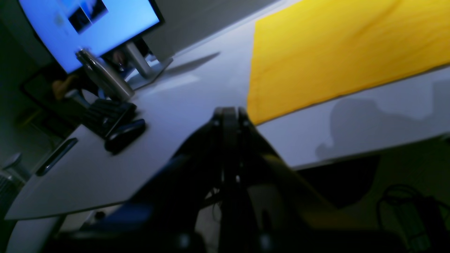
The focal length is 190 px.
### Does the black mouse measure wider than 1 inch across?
yes

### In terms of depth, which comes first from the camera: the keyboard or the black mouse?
the black mouse

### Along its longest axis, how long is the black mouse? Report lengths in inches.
4.3 inches

